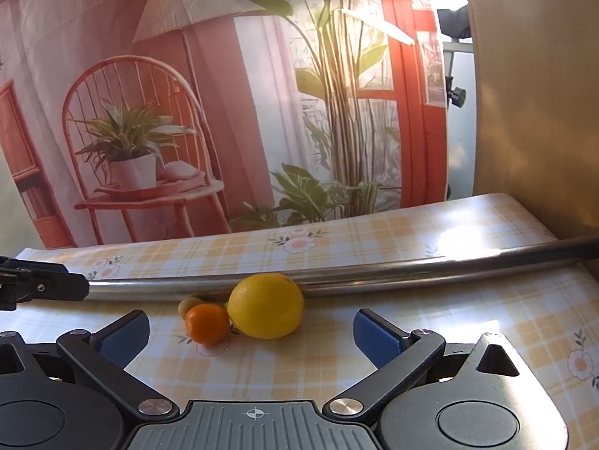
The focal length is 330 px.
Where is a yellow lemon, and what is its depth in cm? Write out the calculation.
Position in the image: (265, 305)
Endpoints: (226, 306), (303, 306)
Apparent size = 303 − 226 = 77 px
True size ≈ 6.3 cm
Depth = focal length × true size ÷ apparent size = 330 × 6.3 ÷ 77 = 27.0 cm
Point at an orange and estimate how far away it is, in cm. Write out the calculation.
Position in the image: (207, 323)
Endpoints: (186, 329), (229, 319)
Apparent size = √((229 − 186)² + (329 − 319)²) = 44 px
True size ≈ 3.8 cm
Depth = focal length × true size ÷ apparent size = 330 × 3.8 ÷ 44 = 28.5 cm
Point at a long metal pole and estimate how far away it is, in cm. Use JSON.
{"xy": [318, 282], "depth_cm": 28.6}
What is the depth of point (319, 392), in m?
0.212
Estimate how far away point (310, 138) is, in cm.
62.6
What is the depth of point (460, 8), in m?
0.464
